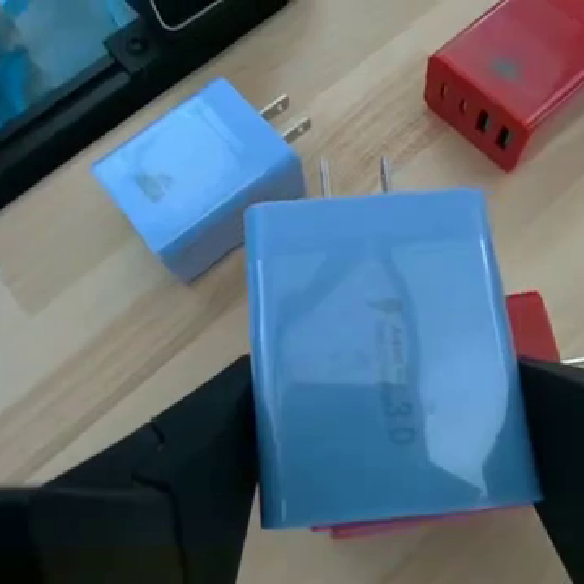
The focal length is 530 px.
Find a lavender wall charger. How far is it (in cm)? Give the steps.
Pixel: (385, 357)
Edges: (374, 196), (402, 517)
Apparent size = √((402 − 374)² + (517 − 196)²) = 322 px
Physical size ≈ 5.2 cm
Depth = focal length × physical size ÷ apparent size = 530 × 5.2 ÷ 322 = 8.6 cm
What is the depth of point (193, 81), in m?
0.22
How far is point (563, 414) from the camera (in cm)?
7.9
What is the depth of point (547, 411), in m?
0.08
